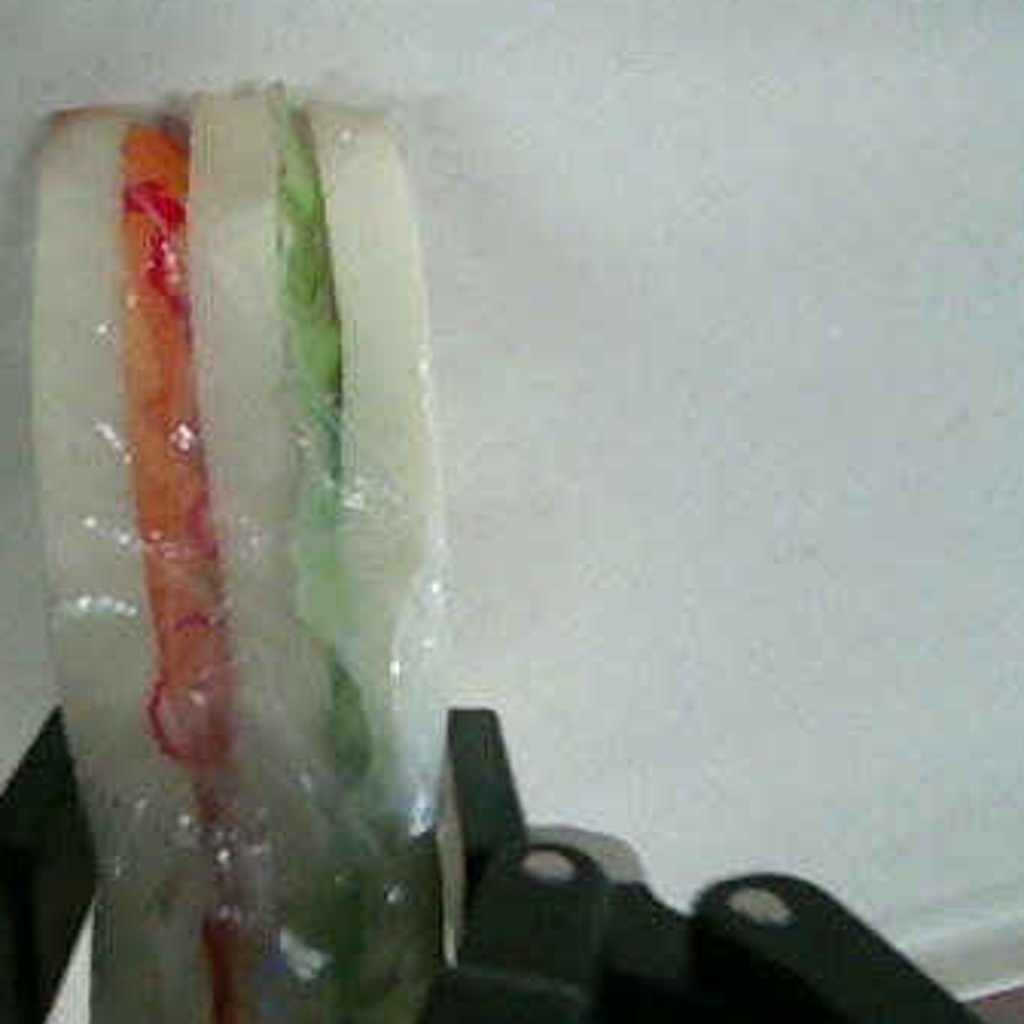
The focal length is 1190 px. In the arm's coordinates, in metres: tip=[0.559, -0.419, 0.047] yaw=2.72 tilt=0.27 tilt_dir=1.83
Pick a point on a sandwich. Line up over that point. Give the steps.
Sandwich: pixel (239, 553)
Going straight down, the gripper lands at: (280, 763)
Gap right in the picture ≈ -0.005 m
Gap up in the picture ≈ 0.044 m
Picture right, in the arm's axes = (cos(yaw), sin(yaw)) = (cos(2.72), sin(2.72)) = (-0.912, 0.409)
Picture up, in the arm's axes = (-sin(yaw), cos(yaw)) = (-0.409, -0.912)
Move = gap right × picture right + gap up × picture up = -0.005 × (-0.912, 0.409) + 0.044 × (-0.409, -0.912) = (-0.013, -0.042) m
Target = tip + move = (0.559, -0.419) + (-0.013, -0.042) = (0.546, -0.461) m
Length of the move = √((-0.013)² + (-0.042)²) = 0.044 m
Lined up before moving (within 0.02 m)? 0.044 ≥ 0.02, so no
